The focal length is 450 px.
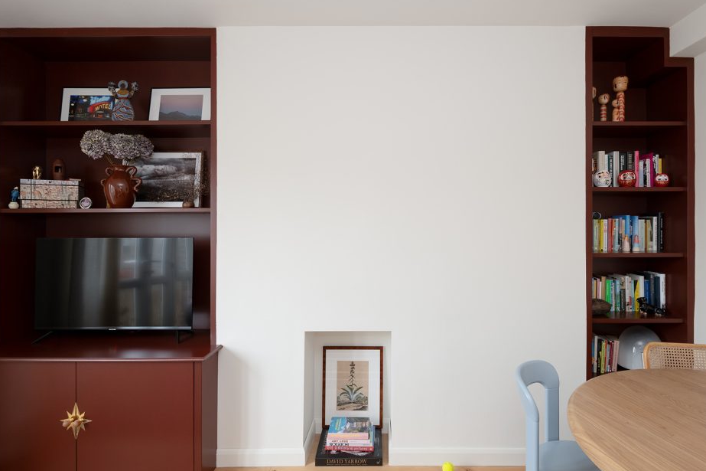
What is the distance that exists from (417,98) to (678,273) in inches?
73.5

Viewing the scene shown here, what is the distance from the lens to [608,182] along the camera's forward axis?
2.65m

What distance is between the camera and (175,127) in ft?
8.82

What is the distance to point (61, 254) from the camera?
2.62 metres

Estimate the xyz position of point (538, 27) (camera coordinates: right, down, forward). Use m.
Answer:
(1.05, -1.18, 2.54)

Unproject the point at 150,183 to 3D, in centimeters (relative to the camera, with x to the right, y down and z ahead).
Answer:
(-126, -32, 282)

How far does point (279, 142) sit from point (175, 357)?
128cm

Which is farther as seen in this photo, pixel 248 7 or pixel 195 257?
pixel 195 257

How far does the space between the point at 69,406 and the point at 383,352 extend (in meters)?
1.79

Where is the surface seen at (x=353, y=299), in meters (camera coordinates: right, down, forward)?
(0.01, 0.36, 2.57)

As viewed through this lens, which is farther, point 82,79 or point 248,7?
point 82,79

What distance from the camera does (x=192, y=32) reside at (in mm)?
2575

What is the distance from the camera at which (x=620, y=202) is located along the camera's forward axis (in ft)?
9.65

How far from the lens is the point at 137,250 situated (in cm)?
261

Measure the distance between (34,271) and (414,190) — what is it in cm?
247

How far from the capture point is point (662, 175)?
8.65 feet

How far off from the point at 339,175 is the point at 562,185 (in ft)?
4.16

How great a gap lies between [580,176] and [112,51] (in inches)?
114

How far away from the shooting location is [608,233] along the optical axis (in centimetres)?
268

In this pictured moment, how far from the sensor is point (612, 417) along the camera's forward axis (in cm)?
138

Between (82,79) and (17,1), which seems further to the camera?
(82,79)
